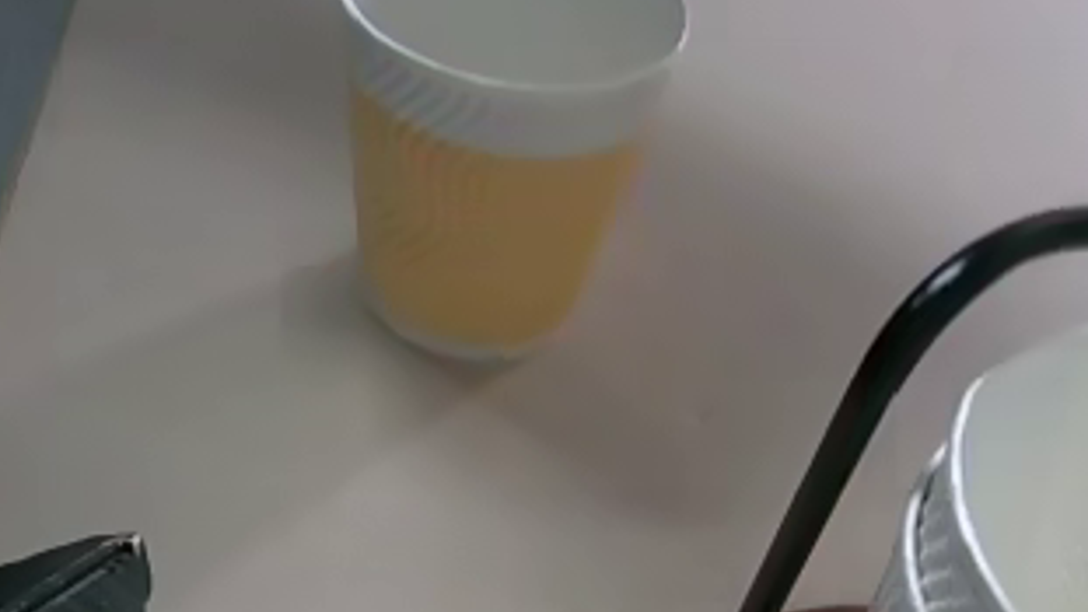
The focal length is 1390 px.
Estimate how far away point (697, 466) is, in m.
0.32
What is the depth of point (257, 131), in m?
0.38
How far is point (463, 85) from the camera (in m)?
0.26
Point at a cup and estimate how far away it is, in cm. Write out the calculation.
Location: (516, 29)
Opposite edges: (351, 138), (647, 116)
Size in the image = sqrt((647 - 351)^2 + (138 - 116)^2) = 297 px
True size: about 6.2 cm
Distance from the camera = focal length * true size / size in the image = 1390 * 6.2 / 297 = 29.0 cm
